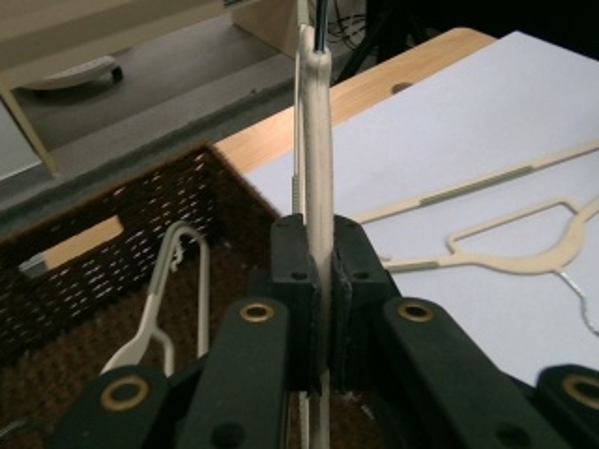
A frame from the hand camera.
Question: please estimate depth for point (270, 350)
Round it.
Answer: 6cm.

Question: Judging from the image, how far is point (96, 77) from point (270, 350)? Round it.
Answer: 191cm.

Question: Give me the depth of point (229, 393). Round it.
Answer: 5cm.

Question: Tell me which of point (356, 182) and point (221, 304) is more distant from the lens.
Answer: Point (356, 182).

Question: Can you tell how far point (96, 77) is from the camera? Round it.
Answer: 165cm.

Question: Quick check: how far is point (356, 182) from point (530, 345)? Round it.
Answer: 23cm.

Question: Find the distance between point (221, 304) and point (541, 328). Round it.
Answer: 28cm.

